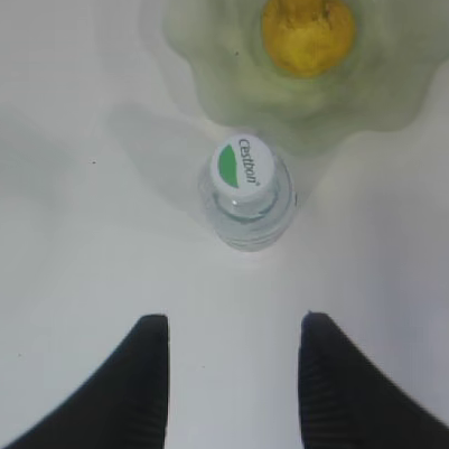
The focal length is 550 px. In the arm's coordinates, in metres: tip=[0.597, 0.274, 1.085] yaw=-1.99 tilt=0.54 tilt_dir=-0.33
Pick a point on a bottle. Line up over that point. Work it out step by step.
Bottle: at (245, 188)
Going straight down, the gripper lands at: (249, 319)
Error right in the image ≈ 0.001 m
Error up in the image ≈ 0.065 m
Image right, in the arm's axes = (cos(yaw), sin(yaw)) = (cos(-1.99), sin(-1.99)) = (-0.407, -0.913)
Image up, in the arm's axes = (-sin(yaw), cos(yaw)) = (0.913, -0.407)
Move = error right × image right + error up × image up = 0.001 × (-0.407, -0.913) + 0.065 × (0.913, -0.407) = (0.059, -0.027) m
New position = tip + move = (0.597, 0.274) + (0.059, -0.027) = (0.656, 0.247) m
Distance to move = √(0.059² + (-0.027)²) = 0.065 m
Lined up already (within 0.02 m)? 0.065 ≥ 0.02, so no
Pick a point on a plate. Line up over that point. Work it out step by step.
Plate: at (200, 59)
Going straight down, the gripper lands at: (249, 319)
Error right in the image ≈ -0.037 m
Error up in the image ≈ 0.198 m
Image right, in the arm's axes = (cos(yaw), sin(yaw)) = (cos(-1.99), sin(-1.99)) = (-0.407, -0.913)
Image up, in the arm's axes = (-sin(yaw), cos(yaw)) = (0.913, -0.407)
Move = error right × image right + error up × image up = -0.037 × (-0.407, -0.913) + 0.198 × (0.913, -0.407) = (0.196, -0.047) m
New position = tip + move = (0.597, 0.274) + (0.196, -0.047) = (0.793, 0.227) m
Distance to move = √(0.196² + (-0.047)²) = 0.202 m
Lined up already (within 0.02 m)? 0.202 ≥ 0.02, so no
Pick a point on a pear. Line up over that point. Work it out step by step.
Pear: at (308, 31)
Going straight down, the gripper lands at: (249, 319)
Error right in the image ≈ 0.043 m
Error up in the image ≈ 0.204 m
Image right, in the arm's axes = (cos(yaw), sin(yaw)) = (cos(-1.99), sin(-1.99)) = (-0.407, -0.913)
Image up, in the arm's axes = (-sin(yaw), cos(yaw)) = (0.913, -0.407)
Move = error right × image right + error up × image up = 0.043 × (-0.407, -0.913) + 0.204 × (0.913, -0.407) = (0.169, -0.122) m
New position = tip + move = (0.597, 0.274) + (0.169, -0.122) = (0.766, 0.152) m
Distance to move = √(0.169² + (-0.122)²) = 0.208 m
Lined up already (within 0.02 m)? 0.208 ≥ 0.02, so no
